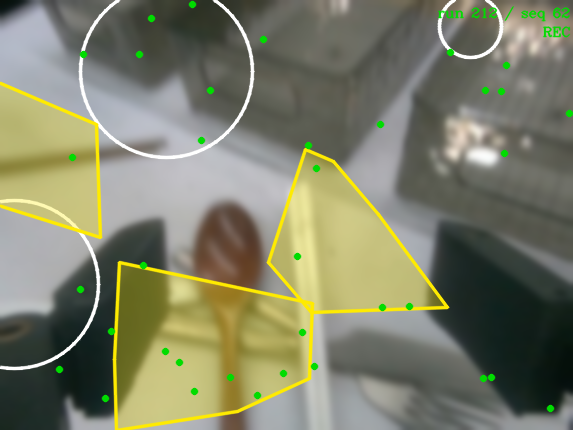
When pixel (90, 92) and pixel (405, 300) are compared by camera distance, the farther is pixel (90, 92).
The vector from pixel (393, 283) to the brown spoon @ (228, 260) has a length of 3.8 inches.
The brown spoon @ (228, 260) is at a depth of 8.6 inches.
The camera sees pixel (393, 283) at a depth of 9.0 inches.
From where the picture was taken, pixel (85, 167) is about 11.9 inches away.
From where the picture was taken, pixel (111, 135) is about 12.7 inches away.
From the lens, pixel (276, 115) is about 10.9 inches away.
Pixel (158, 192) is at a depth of 11.1 inches.
